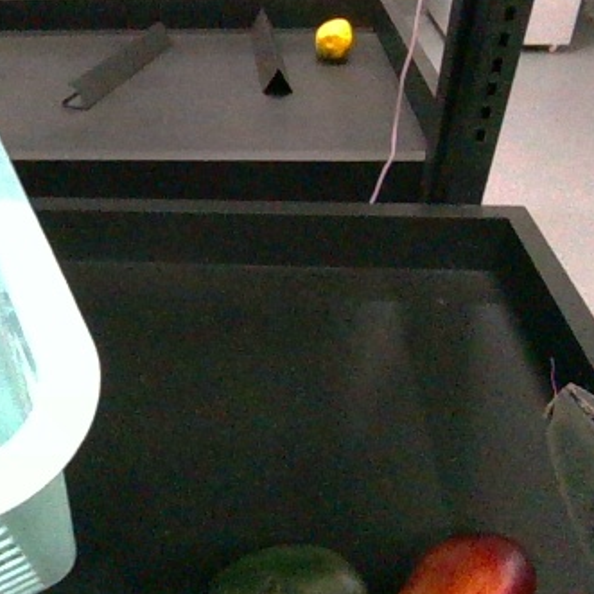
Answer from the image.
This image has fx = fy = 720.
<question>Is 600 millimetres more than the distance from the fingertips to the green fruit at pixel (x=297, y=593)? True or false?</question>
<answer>True</answer>
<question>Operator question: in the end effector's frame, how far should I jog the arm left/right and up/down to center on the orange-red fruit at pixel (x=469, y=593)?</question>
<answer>165 millimetres right, 347 millimetres down</answer>
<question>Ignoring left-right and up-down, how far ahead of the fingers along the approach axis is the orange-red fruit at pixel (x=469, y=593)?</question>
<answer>205 millimetres</answer>
